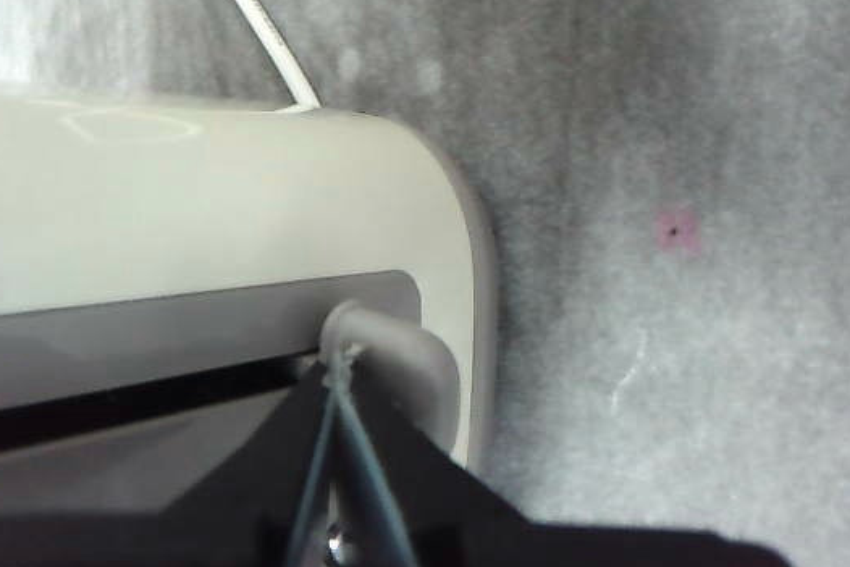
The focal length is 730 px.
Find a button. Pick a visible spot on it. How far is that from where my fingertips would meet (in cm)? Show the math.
Where the fingertips would meet: pixel (351, 375), depth ~ 13.4 cm
Button: pixel (380, 341), depth ~ 13.4 cm
Ahead = object depth - fingertip depth = 13.4 - 13.4 = 0.0 cm
Right of the fingertips ~ 0.5 cm
Down from the fingertips ~ -0.6 cm
Distance = sqrt(ahead**2 + right**2 + down**2) = sqrt(0.0**2 + 0.5**2 + (-0.6)**2) = 0.8 cm
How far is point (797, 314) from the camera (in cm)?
13.9
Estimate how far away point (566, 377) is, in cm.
17.8
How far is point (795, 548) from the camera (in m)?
0.143
